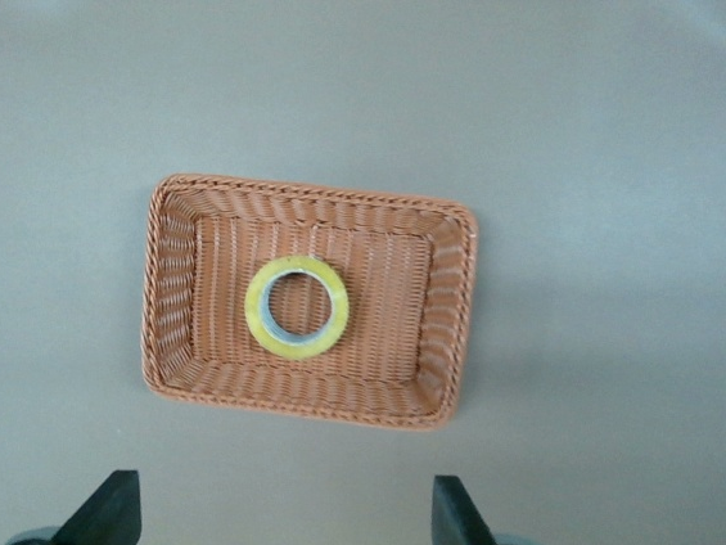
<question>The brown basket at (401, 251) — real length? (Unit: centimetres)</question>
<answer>34.5 cm</answer>
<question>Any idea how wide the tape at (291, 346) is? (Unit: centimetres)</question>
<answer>11.4 cm</answer>
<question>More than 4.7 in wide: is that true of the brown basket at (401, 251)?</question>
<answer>Yes</answer>
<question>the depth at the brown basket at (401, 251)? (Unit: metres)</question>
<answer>0.572 m</answer>
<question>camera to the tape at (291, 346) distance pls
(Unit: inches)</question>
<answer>21.8 in</answer>
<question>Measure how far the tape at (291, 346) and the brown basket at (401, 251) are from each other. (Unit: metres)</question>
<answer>0.167 m</answer>
